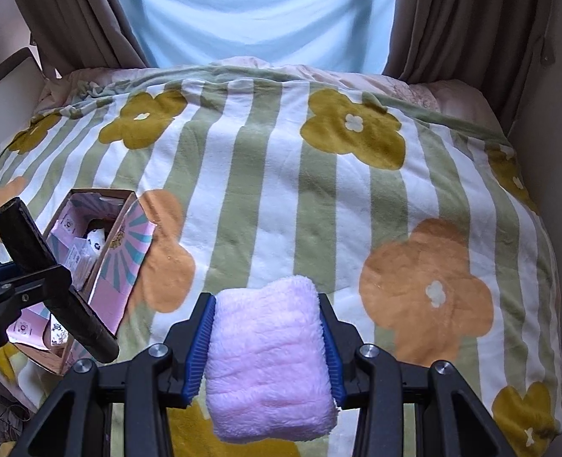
- How far from the camera would you say pixel [100, 61] is? (in centimetres) No need to be exact. Digits only.
= 76
- Where along the depth axis is pixel [263, 345], counting from the camera? (in centimetres) No need to be exact. Digits only.
= 9
- What's the distance from my viewpoint to pixel [238, 223]? (in centimetres) No need to be exact. Digits only.
= 47
- At what distance from the camera does pixel [415, 196] appear? (in centimetres) No need to be exact. Digits only.
= 45
